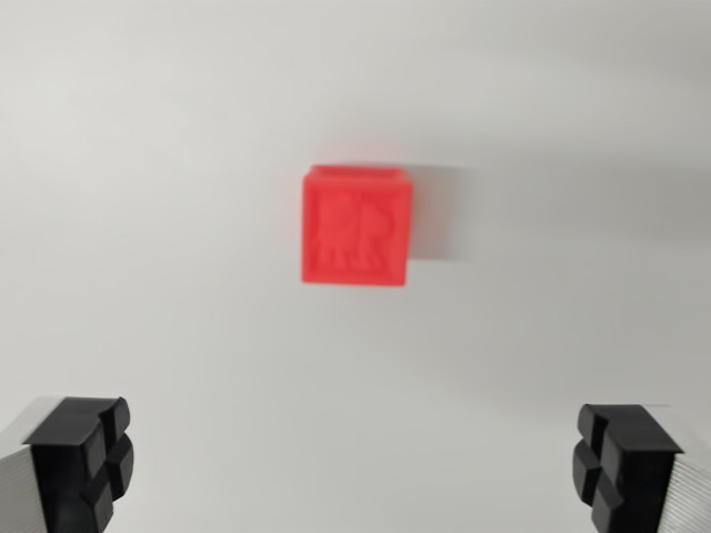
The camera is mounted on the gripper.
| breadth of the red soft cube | 2.1 inches |
